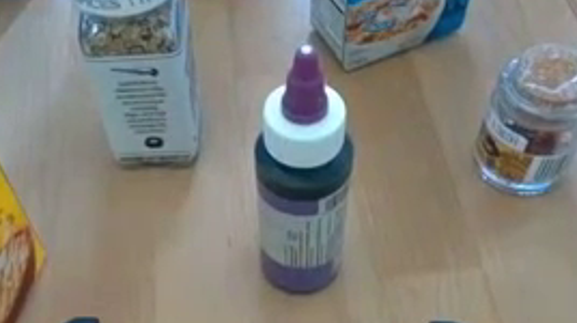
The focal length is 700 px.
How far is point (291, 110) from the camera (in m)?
0.228
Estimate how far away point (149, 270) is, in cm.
31.7
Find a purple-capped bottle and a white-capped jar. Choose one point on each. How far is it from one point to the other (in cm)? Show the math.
Purple-capped bottle: pixel (302, 190), depth ≈ 24.3 cm
White-capped jar: pixel (132, 50), depth ≈ 28.7 cm
Gap across the image ≈ 8.7 cm
Depth gap = 28.7 - 24.3 = 4.4 cm
Straight-line distance = √(gap across the image² + depth gap²) = √(8.7² + 4.4²) = 9.7 cm
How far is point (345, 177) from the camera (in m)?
0.245
